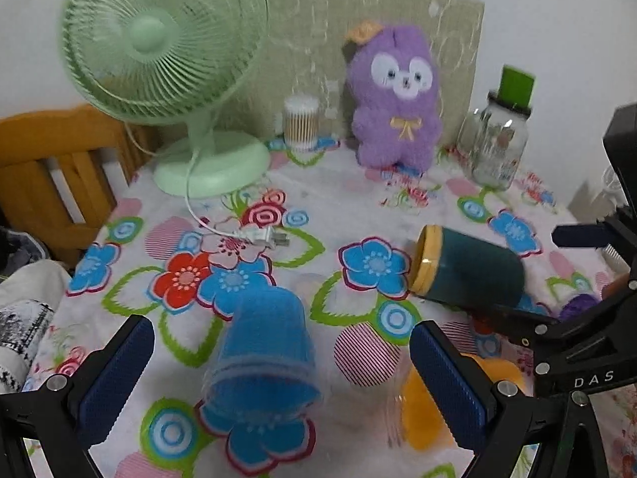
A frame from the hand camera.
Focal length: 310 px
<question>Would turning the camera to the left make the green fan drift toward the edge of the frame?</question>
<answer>No</answer>
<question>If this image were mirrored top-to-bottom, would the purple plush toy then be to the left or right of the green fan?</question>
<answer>Right</answer>
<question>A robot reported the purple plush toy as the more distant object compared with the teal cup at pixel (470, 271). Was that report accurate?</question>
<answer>Yes</answer>
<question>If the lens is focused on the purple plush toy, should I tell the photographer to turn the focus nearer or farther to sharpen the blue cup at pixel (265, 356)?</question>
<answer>Nearer</answer>
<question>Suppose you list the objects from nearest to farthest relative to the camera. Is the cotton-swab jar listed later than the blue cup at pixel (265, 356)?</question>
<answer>Yes</answer>
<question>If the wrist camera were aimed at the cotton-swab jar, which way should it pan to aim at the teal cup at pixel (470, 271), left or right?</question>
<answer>Right</answer>
